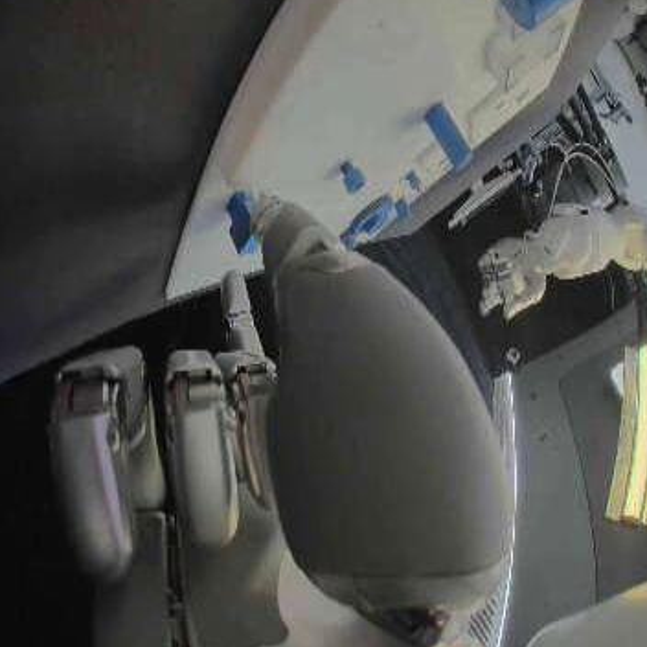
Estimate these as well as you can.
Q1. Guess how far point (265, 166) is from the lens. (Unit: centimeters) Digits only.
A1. 11.0

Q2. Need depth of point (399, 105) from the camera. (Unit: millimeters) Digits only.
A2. 120

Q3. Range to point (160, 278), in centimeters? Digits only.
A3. 15.9

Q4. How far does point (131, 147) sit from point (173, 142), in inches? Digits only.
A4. 0.7

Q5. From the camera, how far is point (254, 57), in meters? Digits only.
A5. 0.071

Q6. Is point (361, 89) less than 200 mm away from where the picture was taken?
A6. Yes

